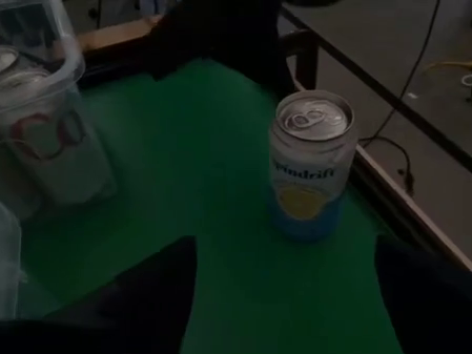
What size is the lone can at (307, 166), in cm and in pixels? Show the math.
Real span ≈ 12.9 cm
Edges: (293, 237), (322, 91)
Apparent span = sqrt((322 - 293)^2 + (237 - 91)^2) = 149 px
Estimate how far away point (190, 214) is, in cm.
34.7
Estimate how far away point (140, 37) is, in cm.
54.6
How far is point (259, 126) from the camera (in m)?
0.427
